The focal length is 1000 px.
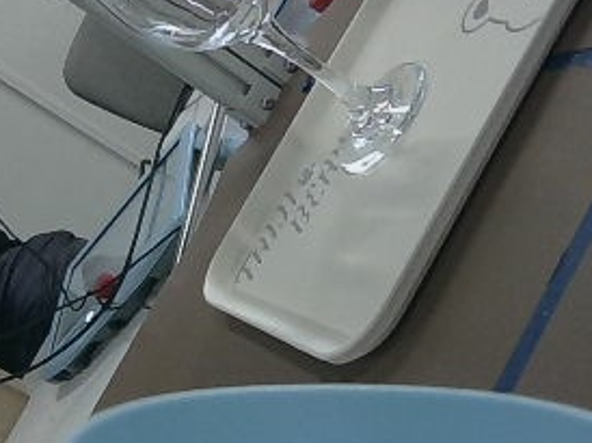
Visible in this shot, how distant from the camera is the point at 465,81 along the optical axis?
19.54 inches

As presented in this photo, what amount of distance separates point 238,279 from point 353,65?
0.156 m

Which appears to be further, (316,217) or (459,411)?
(316,217)

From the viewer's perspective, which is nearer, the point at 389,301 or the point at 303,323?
the point at 389,301

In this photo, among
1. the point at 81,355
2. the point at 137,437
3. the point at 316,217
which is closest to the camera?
the point at 137,437

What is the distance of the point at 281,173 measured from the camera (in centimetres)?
62.9

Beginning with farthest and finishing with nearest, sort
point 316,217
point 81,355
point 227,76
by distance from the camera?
1. point 81,355
2. point 227,76
3. point 316,217

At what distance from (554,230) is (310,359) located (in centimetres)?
14.9

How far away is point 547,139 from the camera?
41.2cm

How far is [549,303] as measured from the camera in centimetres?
35.7

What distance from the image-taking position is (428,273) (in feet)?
1.421

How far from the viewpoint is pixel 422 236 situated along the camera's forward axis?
427mm

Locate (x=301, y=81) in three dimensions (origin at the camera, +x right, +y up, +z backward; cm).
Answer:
(0.4, 9.8, -69.8)

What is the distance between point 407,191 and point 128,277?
0.619 m

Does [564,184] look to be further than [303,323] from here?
No

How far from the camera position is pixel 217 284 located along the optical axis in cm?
60.1

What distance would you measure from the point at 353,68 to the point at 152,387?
23.8cm

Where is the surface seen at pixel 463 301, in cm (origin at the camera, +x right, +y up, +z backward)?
(6.6, -3.1, -40.0)

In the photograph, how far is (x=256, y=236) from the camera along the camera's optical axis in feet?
2.013

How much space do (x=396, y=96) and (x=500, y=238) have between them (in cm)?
16.5

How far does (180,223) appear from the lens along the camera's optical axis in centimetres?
102.8

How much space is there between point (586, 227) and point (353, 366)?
129 mm

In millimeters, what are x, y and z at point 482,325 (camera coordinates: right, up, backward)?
(70, -39, -382)
